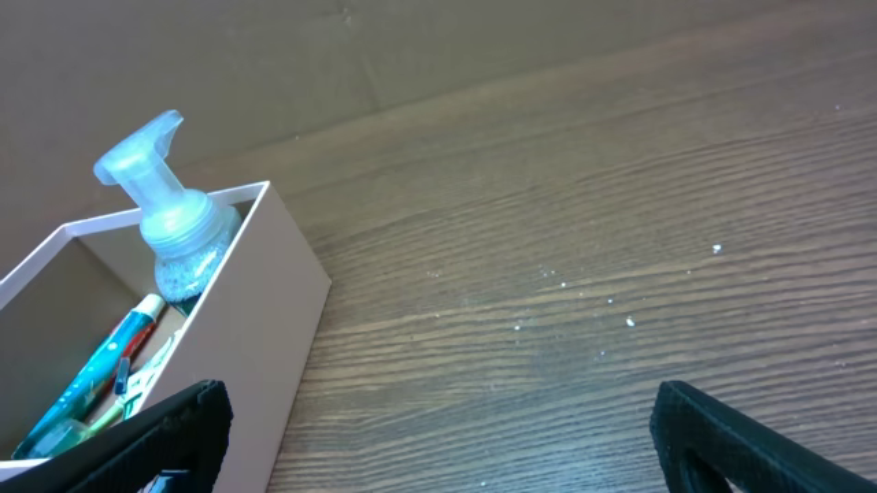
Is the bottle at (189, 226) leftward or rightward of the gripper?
Should be left.

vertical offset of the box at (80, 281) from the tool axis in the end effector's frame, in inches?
The up/down move of the end effector in its own frame that lines it up with the box at (80, 281) is 3.9 inches down.

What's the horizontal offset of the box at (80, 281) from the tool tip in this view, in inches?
Should be 11.0 inches to the left.

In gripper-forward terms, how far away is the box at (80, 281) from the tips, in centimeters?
Looks like 22.8 centimeters.

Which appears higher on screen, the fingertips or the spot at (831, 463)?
In the camera image, the fingertips appear higher than the spot at (831, 463).

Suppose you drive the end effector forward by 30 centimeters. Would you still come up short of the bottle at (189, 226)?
No

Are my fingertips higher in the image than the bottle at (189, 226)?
No.

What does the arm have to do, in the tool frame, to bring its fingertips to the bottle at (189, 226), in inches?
You'd move 5.7 inches to the left, 1.0 inches down and 6.6 inches forward.

